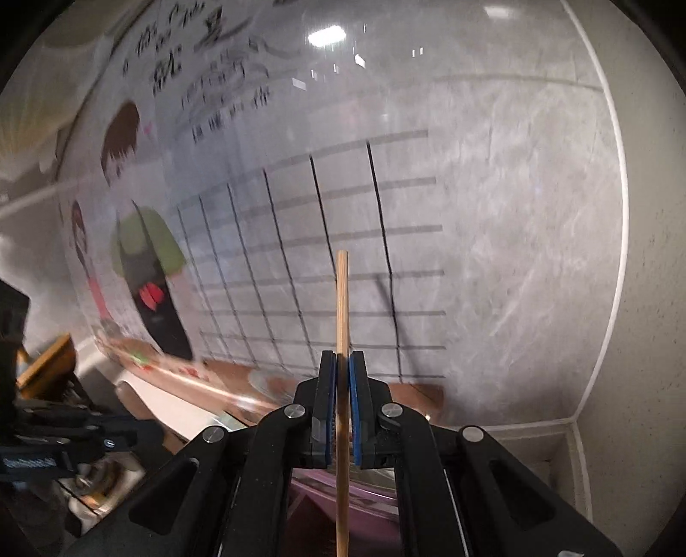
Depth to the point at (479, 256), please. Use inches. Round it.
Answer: around 6 inches
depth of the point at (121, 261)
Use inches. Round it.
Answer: around 13 inches
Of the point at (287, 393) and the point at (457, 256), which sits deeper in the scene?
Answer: the point at (287, 393)
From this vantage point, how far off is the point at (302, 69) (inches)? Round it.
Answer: around 5 inches
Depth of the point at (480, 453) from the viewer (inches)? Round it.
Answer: around 2 inches
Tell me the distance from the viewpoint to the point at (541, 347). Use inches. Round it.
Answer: around 6 inches
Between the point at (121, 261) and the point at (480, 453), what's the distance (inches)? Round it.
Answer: around 20 inches
